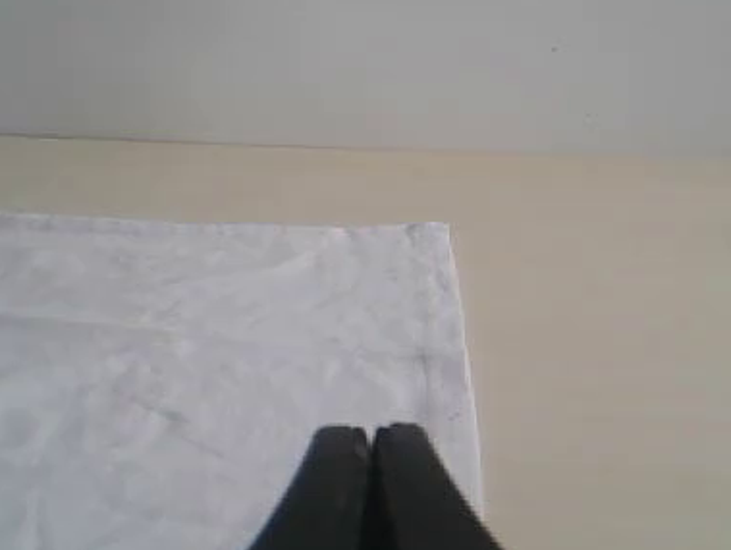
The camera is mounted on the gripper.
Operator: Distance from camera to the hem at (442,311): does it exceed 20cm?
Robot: Yes
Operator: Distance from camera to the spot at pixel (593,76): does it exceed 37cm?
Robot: Yes
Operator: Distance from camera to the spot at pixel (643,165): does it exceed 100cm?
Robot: No
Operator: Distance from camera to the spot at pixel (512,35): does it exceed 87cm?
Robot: No
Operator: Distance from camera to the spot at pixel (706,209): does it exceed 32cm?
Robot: Yes
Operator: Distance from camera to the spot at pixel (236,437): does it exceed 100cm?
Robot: No
